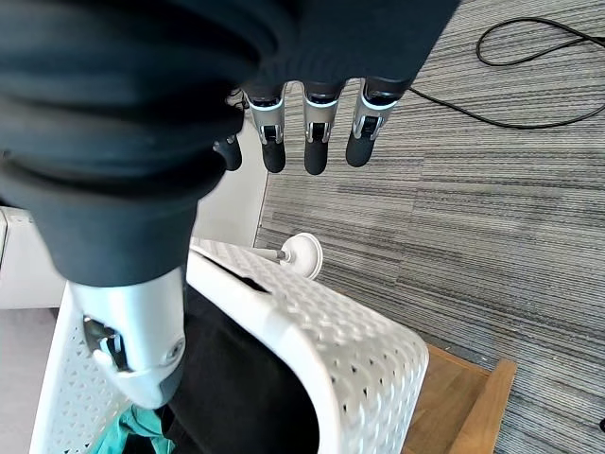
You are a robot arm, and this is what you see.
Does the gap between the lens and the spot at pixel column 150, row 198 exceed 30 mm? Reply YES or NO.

YES

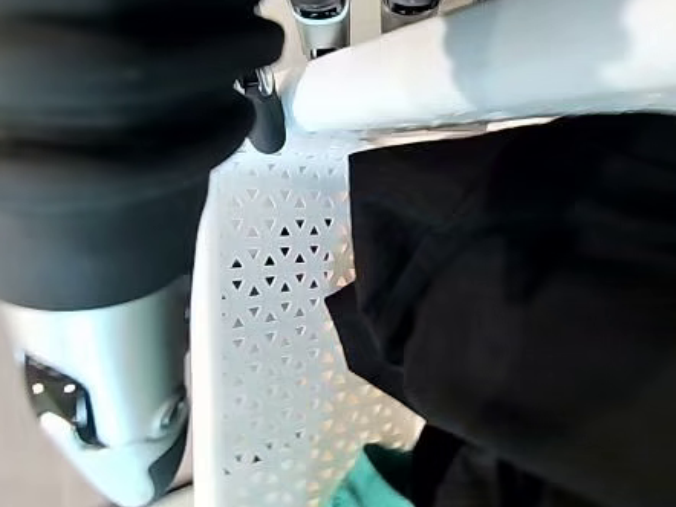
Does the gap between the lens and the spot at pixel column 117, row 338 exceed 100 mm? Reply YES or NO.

NO

